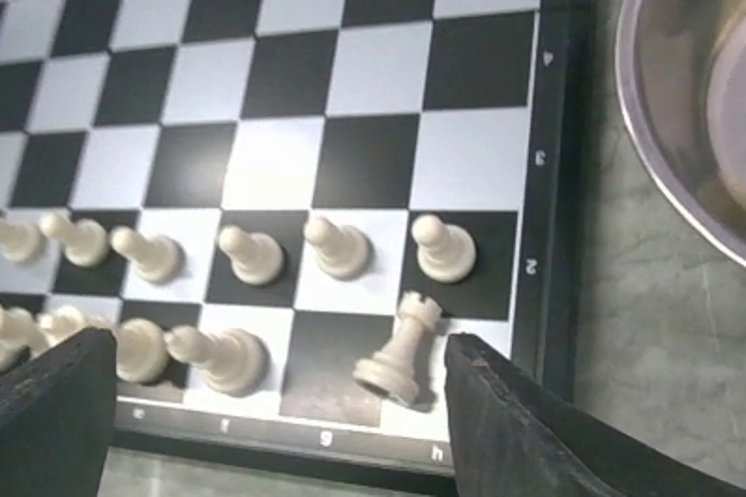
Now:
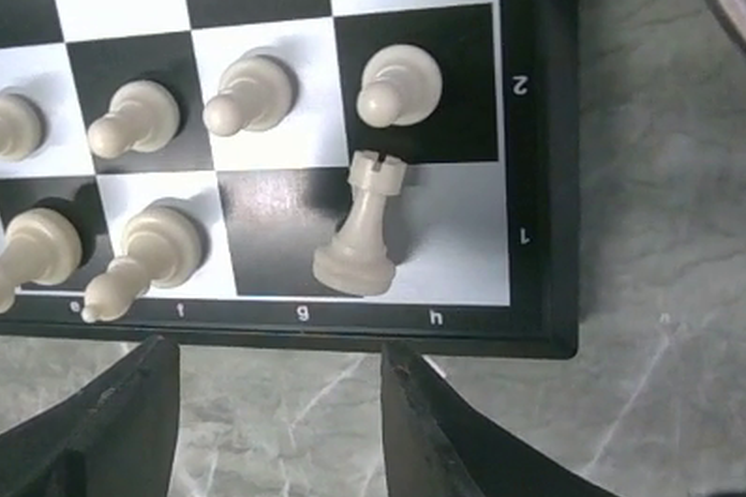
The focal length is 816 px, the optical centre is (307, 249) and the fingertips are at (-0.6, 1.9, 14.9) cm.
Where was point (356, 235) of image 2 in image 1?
[395, 347]
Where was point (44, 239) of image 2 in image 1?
[143, 333]
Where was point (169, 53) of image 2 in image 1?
[290, 223]
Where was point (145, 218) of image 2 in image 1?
[228, 330]
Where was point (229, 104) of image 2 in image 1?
[325, 223]
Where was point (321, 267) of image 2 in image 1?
[362, 368]
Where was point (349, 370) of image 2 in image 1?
out of view
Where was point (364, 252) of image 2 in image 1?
[399, 359]
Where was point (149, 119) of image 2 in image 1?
[259, 250]
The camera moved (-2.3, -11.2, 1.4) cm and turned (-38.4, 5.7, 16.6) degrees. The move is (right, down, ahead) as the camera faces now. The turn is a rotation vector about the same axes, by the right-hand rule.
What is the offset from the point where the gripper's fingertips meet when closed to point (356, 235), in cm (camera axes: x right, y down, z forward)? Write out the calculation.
Match in image 1: (395, 347)
Lens distortion: small
Without the rotation = (395, 347) rotated by (38.4, -5.7, -16.6) degrees = (257, -266)
Disparity in y = -266 - 235 = -501 px
Pixels from centre = -266 - 249 = -515 px
Depth = (focal length * move down - pixels from centre * move ahead) / disparity = (816 * (-11.2) - (-515) * 1.4) / (-501) = (-9139.2 - (-721)) / (-501) = -8418.2 / (-501) = 16.8 cm
Right of the camera = (x - centre x) * depth / focal length = (356 - 307) * 16.8 / 816 = 1.0 cm
Down from the camera = (y - centre y) * depth / focal length = (235 - 249) * 16.8 / 816 = -0.3 cm
From the fingertips = (right, down, depth) - fingertips = (1.0, -0.3, 16.8) - (-0.6, 1.9, 14.9) = (1.6, -2.2, 1.9) cm
Is that point where the fingertips would close? no
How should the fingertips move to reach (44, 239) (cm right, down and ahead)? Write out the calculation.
Match in image 1: (143, 333)
Lens distortion: small
Without the rotation = (143, 333) rotated by (38.4, -5.7, -16.6) degrees = (-32, -196)
Disparity in y = -196 - 239 = -435 px
Pixels from centre = -196 - 249 = -445 px
Depth = (focal length * move down - pixels from centre * move ahead) / disparity = (816 * (-11.2) - (-445) * 1.4) / (-435) = (-9139.2 - (-623)) / (-435) = -8516.2 / (-435) = 19.6 cm
Right of the camera = (x - centre x) * depth / focal length = (44 - 307) * 19.6 / 816 = -6.3 cm
Down from the camera = (y - centre y) * depth / focal length = (239 - 249) * 19.6 / 816 = -0.2 cm
From the fingertips = (right, down, depth) - fingertips = (-6.3, -0.2, 19.6) - (-0.6, 1.9, 14.9) = (-5.7, -2.1, 4.7) cm
Is that point where the fingertips would close? no
